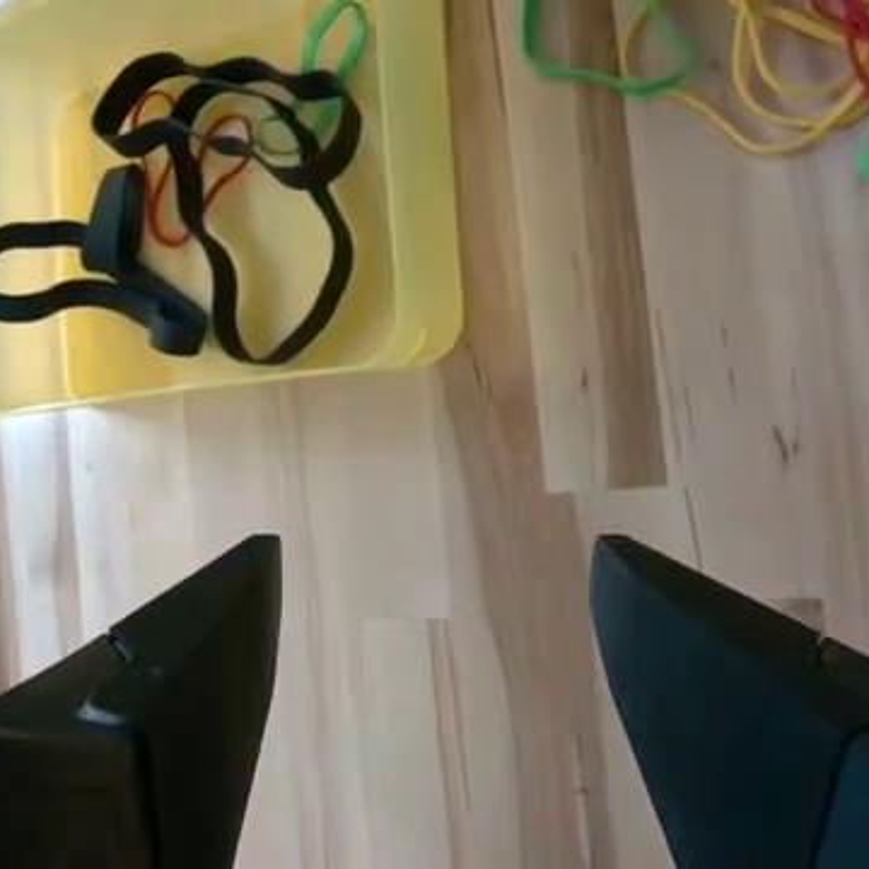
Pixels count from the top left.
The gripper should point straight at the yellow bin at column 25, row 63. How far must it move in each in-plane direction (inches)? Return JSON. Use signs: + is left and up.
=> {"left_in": 7.7, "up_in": 4.0}
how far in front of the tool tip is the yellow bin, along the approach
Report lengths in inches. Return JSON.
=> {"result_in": 13.5}
